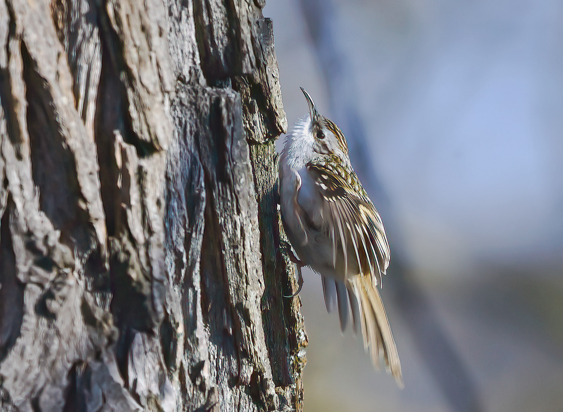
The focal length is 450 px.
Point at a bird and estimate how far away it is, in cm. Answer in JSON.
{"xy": [335, 231], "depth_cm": 17.4}
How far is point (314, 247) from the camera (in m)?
0.178
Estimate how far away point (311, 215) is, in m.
0.176
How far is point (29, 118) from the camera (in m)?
0.109
